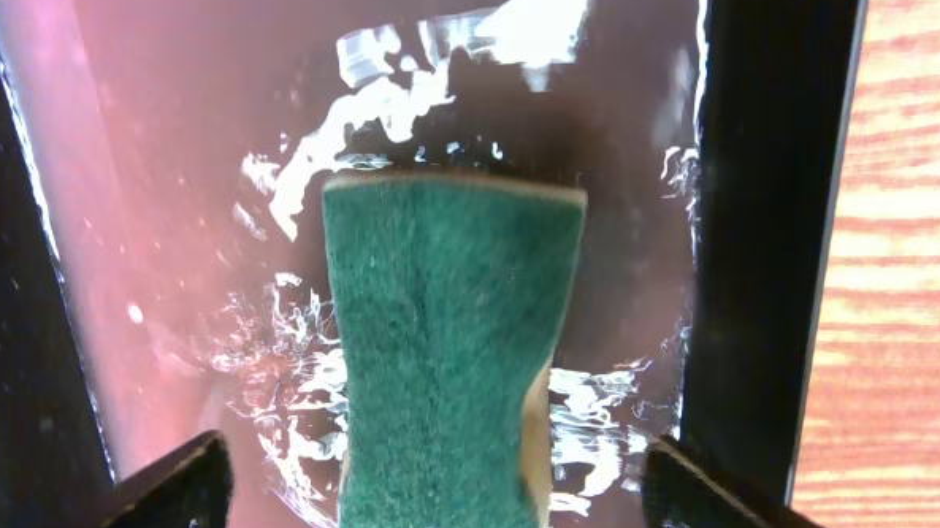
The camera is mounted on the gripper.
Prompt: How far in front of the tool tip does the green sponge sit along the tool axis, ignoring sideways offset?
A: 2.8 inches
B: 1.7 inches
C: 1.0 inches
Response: C: 1.0 inches

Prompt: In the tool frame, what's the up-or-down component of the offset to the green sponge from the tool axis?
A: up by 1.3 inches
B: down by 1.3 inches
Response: A: up by 1.3 inches

